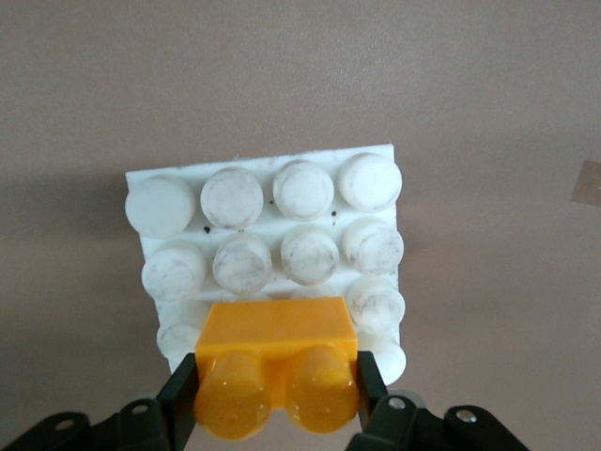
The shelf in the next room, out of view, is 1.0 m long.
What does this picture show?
A black gripper holds an orange toy block over a white studded block on a plain brownish surface.
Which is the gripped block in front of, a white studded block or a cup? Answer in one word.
Block
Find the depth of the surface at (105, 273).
18.2 cm
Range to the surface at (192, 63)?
16.2 cm
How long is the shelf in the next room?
1.0 m
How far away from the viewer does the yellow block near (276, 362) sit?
13.7 cm
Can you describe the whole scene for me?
Two black gripper fingers reach in from the bottom of the view, pinching a shiny orange block with rounded studs. Behind it is a white block covered in rows of round studs, with some dark specks and smudges on it. The surface around them is a plain brownish colour, with a small darker patch near the right edge.
